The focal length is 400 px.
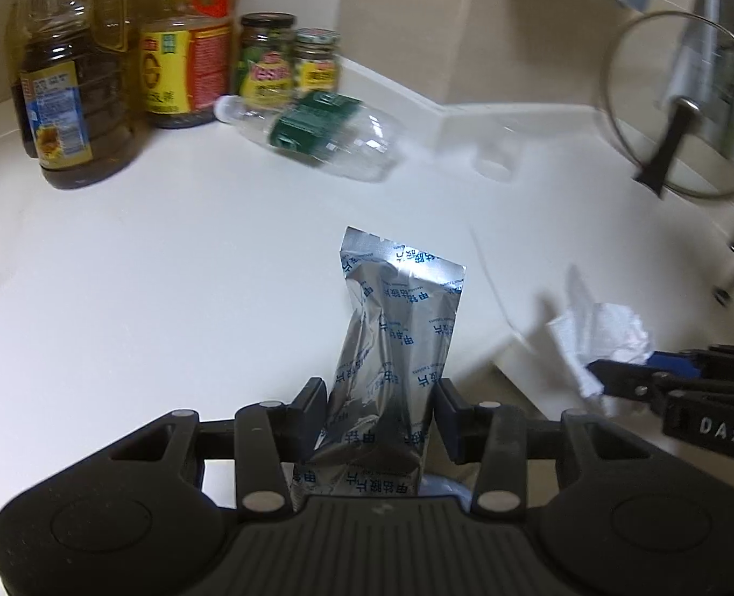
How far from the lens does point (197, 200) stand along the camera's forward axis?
0.31 m

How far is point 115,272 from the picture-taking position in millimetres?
245

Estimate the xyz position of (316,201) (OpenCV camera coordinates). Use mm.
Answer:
(-44, -82, 332)

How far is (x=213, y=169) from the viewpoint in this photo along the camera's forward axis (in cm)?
34.5

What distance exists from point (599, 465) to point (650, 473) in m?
0.01

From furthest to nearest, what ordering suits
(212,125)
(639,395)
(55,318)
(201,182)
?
(212,125), (201,182), (55,318), (639,395)

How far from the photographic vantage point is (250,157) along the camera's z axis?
367 mm

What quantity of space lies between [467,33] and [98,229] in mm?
415

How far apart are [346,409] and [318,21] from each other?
560 millimetres

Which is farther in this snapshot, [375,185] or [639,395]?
[375,185]

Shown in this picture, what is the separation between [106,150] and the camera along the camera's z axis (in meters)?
0.30

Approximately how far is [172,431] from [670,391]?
0.21 meters

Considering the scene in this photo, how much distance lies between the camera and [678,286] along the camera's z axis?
34.7cm

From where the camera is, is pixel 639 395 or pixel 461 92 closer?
pixel 639 395

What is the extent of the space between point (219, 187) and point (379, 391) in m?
0.27

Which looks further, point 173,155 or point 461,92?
point 461,92

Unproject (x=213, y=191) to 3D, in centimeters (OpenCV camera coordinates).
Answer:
(-13.4, -9.2, 32.2)

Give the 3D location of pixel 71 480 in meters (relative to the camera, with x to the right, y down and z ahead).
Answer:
(-0.057, 0.035, 0.055)

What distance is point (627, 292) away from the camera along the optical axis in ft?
1.05

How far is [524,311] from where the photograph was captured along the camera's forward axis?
0.918 ft

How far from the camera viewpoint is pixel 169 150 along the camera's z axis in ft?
1.18

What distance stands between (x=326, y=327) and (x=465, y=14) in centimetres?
36.1

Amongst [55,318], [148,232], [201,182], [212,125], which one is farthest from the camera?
[212,125]
